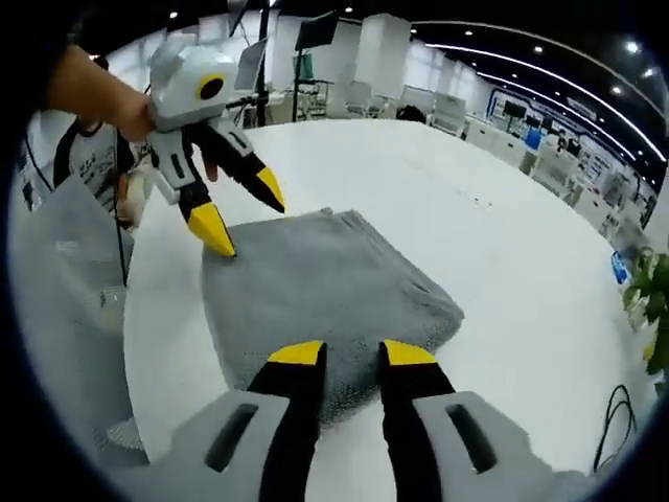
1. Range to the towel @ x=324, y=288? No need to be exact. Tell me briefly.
The range from the camera to the towel @ x=324, y=288 is 17 centimetres.
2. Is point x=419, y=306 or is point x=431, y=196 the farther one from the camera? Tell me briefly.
Between point x=419, y=306 and point x=431, y=196, the one lying at greater depth is point x=431, y=196.
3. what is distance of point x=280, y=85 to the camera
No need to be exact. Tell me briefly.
The camera sees point x=280, y=85 at a depth of 341 centimetres.
